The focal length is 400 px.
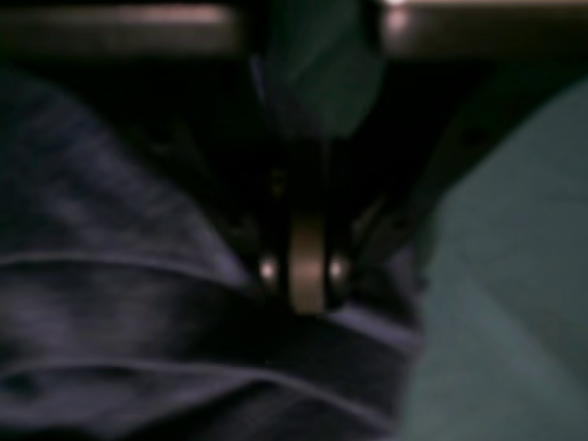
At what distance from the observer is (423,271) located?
16.9 cm

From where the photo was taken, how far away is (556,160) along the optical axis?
185mm

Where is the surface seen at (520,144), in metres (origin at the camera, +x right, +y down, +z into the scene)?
(0.102, -0.034, 0.182)

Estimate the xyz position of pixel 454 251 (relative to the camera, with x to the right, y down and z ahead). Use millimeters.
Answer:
(70, 14, 172)

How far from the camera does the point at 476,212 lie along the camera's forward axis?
17.6 cm

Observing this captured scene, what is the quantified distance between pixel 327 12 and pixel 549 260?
0.473 ft

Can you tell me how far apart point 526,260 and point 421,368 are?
0.069 m

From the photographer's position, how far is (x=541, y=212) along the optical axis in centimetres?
18.1

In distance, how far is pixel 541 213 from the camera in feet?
0.595

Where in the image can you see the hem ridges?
(47, 306)

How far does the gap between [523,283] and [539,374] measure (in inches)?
1.57

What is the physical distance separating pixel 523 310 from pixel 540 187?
56mm

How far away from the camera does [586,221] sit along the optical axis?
0.185 meters

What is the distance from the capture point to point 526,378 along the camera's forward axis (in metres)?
0.173

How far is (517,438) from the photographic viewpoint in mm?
170
